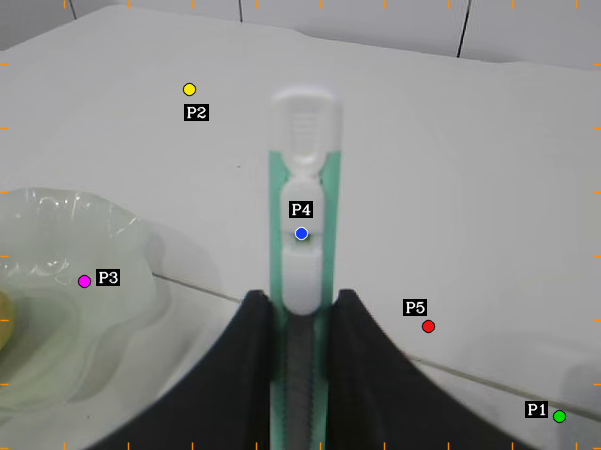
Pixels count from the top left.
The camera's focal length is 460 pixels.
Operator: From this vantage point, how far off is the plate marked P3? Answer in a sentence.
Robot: Looking through the camera, the plate marked P3 is about 369 mm away.
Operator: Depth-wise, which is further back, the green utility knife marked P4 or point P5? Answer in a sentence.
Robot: Comparing the green utility knife marked P4 with point P5, the object at greater depth is point P5.
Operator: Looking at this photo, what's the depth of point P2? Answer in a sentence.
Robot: Point P2 is at a depth of 656 mm.
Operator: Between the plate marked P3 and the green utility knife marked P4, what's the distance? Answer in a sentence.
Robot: Measured point to point, the plate marked P3 and the green utility knife marked P4 are 323 mm apart.
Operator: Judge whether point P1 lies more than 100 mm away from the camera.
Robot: yes
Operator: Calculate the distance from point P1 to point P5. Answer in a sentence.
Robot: Measured point to point, point P1 and point P5 are 96 mm apart.
